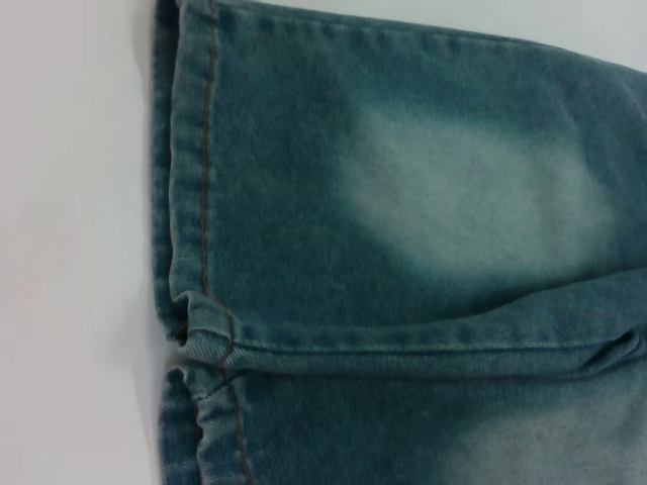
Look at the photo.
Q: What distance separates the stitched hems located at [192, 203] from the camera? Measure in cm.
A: Looks like 25 centimeters.
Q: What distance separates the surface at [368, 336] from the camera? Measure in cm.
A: Looks like 24 centimeters.
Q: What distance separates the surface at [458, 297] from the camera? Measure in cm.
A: Looks like 29 centimeters.
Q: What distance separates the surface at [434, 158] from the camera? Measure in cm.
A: Looks like 32 centimeters.
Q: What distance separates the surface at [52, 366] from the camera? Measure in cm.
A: Looks like 21 centimeters.
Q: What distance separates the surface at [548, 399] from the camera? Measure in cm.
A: Looks like 27 centimeters.
